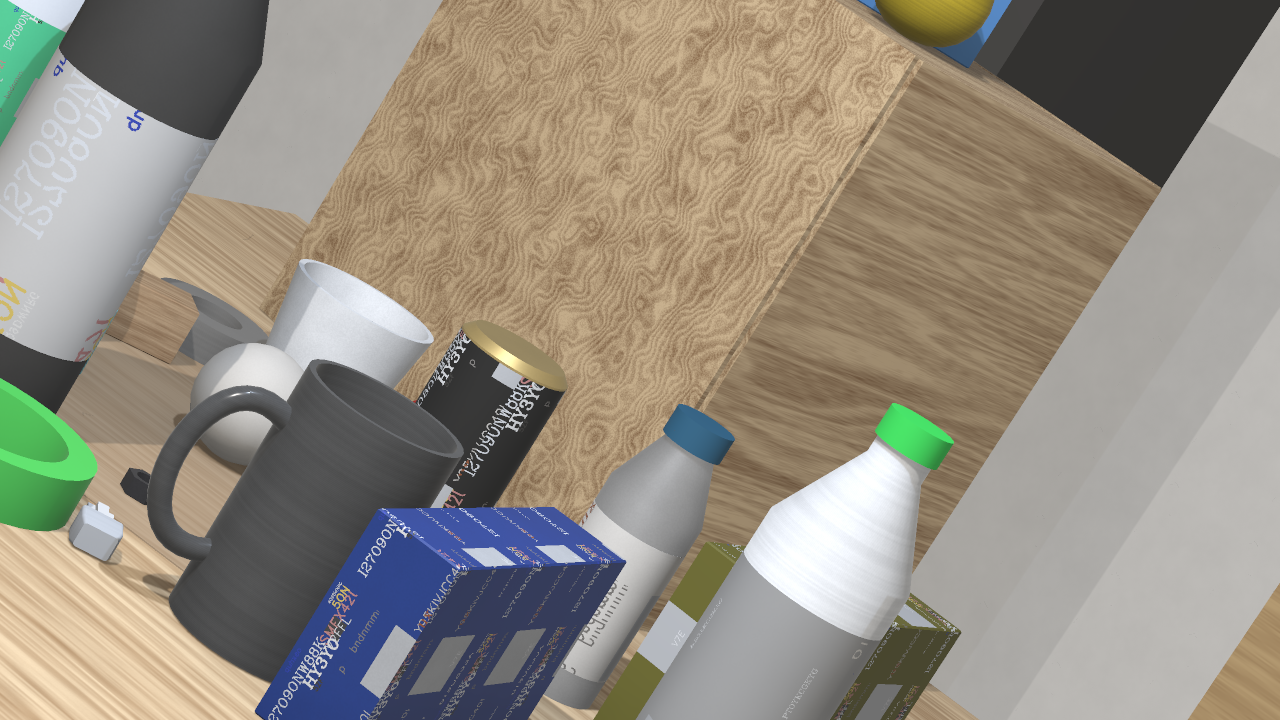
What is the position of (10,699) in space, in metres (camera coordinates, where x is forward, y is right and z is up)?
(1.141, -0.216, -0.116)

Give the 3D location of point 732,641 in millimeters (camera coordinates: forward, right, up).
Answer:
(1354, 38, -114)

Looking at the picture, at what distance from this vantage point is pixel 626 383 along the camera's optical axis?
1.663 m

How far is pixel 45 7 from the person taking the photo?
1.410 meters

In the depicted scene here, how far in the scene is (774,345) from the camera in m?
1.638

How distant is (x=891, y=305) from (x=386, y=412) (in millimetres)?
404

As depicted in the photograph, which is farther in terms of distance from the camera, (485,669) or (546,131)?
(546,131)

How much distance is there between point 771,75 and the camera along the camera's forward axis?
1651mm

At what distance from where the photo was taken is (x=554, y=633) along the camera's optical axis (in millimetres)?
1365

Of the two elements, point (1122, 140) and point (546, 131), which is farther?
point (1122, 140)

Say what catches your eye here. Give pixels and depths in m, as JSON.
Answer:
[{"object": "bottle", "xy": [650, 539], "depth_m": 1.481}, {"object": "plug", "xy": [96, 531], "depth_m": 1.316}]

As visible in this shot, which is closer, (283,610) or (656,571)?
(283,610)

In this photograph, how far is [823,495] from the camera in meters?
1.355

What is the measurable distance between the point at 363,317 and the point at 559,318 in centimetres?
13.5

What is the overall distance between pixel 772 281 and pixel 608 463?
0.415 feet

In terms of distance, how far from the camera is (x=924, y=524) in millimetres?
1787

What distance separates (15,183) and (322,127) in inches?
142.36

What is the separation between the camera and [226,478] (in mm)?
1518
